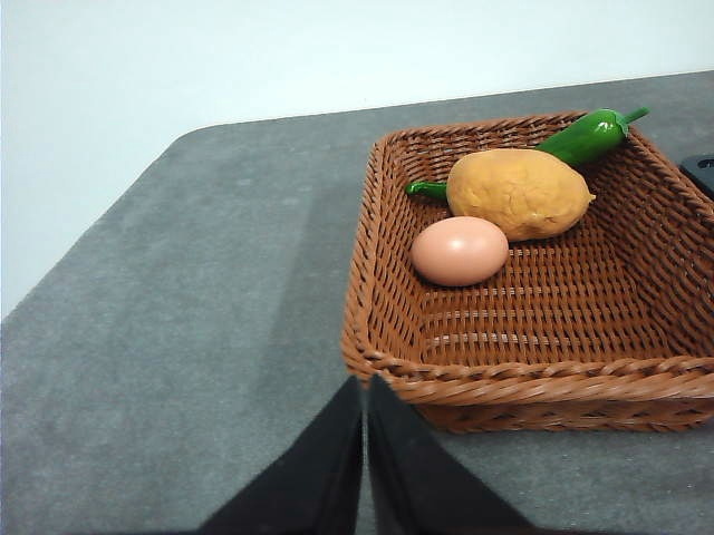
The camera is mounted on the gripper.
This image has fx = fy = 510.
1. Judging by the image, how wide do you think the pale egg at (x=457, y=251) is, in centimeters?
6 centimeters.
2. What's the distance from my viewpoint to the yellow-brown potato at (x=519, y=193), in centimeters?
32 centimeters.
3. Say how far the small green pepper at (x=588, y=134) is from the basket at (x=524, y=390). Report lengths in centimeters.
24 centimeters.
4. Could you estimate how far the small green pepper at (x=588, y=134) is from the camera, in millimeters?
362 millimeters.
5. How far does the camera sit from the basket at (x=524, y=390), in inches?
7 inches.
